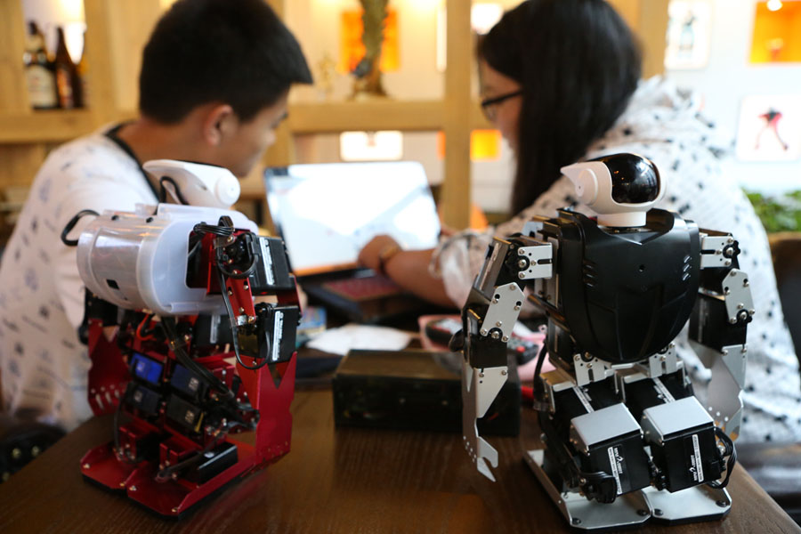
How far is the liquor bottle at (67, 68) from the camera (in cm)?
187.9
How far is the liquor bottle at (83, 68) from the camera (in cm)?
191.0
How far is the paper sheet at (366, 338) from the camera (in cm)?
103.3
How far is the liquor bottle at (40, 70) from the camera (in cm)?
182.9
